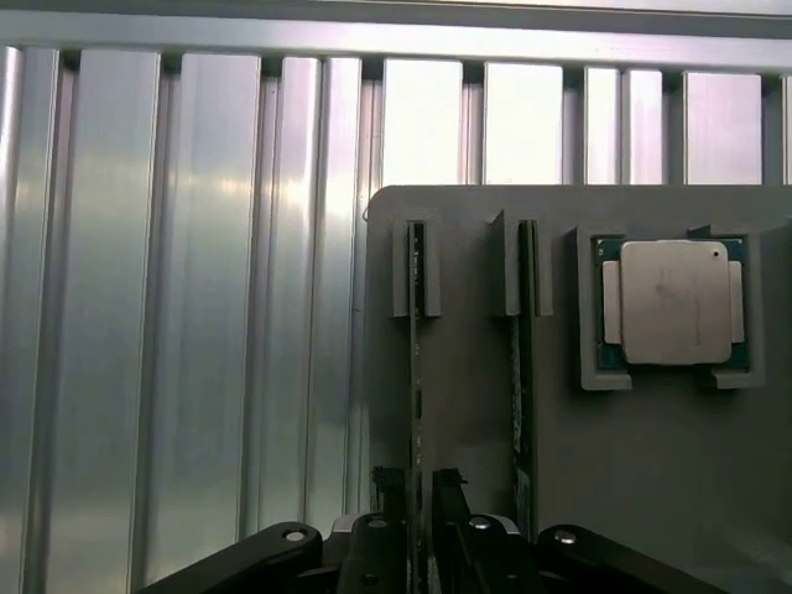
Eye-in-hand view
[request] I'm about to grab the square silver processor chip. How wide is it?
[reply] Around 1.5 inches.
[request] Report the depth value at the slatted metal table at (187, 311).
[reply] Around 7.3 inches.
[request] Guess how far the square silver processor chip is from the lens.
[reply] Around 6.5 inches.
